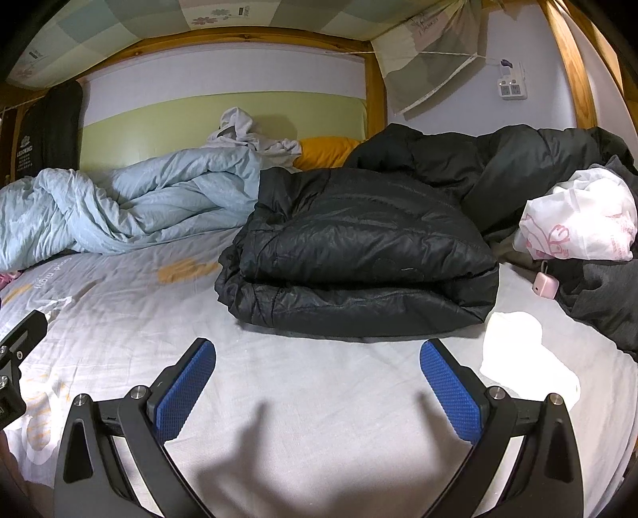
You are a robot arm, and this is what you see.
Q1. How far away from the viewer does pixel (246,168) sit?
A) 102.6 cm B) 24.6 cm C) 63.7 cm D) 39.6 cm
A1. C

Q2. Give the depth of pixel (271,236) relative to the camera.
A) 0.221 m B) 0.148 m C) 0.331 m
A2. A

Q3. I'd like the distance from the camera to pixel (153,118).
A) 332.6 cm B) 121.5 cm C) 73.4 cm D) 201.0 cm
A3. C

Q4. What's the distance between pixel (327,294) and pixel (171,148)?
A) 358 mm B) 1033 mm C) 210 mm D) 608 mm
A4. B

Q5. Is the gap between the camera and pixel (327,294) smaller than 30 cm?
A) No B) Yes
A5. B

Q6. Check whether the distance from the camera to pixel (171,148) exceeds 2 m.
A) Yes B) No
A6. B

